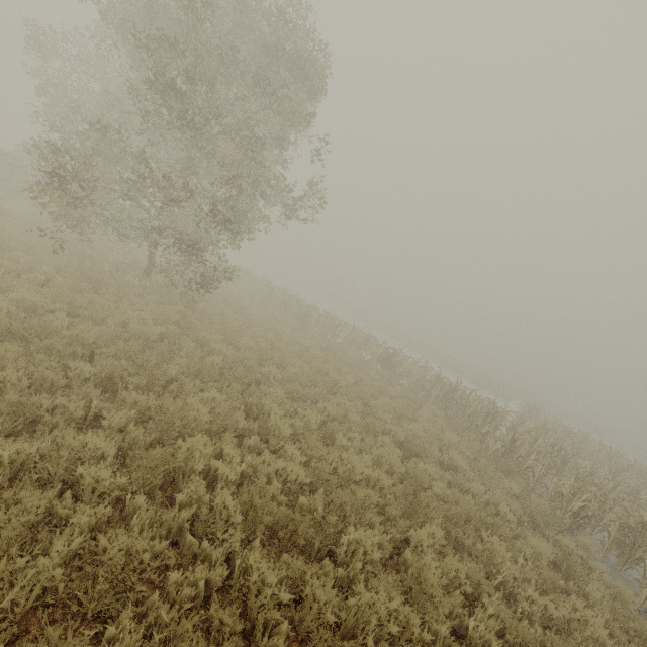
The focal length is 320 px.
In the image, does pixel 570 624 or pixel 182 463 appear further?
pixel 570 624

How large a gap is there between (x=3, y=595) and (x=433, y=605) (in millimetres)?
4726

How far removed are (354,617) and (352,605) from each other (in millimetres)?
156

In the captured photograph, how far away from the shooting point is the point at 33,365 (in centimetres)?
524

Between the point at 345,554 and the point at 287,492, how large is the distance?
1.49 m

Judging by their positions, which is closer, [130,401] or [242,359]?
[130,401]

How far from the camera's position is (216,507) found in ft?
14.1

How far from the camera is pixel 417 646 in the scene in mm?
3672

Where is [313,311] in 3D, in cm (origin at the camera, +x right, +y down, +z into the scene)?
(-65, -79, 2188)

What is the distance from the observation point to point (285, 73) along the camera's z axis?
1038 cm

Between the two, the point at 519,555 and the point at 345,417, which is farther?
the point at 345,417

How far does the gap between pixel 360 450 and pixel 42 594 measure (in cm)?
626

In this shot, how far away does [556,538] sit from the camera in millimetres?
8031

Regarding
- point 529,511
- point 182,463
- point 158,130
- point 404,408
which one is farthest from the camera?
point 158,130

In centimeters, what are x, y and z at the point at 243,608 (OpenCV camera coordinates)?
(-87, 308, 350)

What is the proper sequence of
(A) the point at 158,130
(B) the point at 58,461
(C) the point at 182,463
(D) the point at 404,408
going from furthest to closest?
1. (A) the point at 158,130
2. (D) the point at 404,408
3. (C) the point at 182,463
4. (B) the point at 58,461

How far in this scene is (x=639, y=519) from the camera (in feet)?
28.2

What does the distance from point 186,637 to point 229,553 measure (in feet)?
5.23

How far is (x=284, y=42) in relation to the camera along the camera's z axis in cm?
1106

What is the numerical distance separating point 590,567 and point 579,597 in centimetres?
179

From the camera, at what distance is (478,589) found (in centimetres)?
504

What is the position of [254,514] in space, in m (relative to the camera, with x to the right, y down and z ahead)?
(-0.92, 2.54, 4.32)
